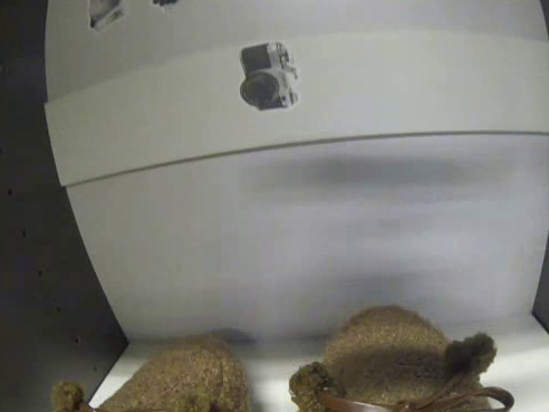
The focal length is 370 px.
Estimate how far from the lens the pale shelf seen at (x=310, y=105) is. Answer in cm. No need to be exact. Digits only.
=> 20
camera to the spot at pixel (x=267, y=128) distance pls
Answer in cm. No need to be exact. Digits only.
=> 21
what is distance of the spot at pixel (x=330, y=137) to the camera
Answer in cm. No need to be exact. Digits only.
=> 20
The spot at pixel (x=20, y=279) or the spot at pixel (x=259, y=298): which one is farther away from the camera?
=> spot at pixel (x=259, y=298)
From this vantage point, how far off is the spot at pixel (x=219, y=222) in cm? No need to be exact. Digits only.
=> 23
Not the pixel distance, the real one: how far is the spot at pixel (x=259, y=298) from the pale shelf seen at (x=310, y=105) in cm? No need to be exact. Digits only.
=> 15
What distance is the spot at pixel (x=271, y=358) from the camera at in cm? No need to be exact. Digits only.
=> 24
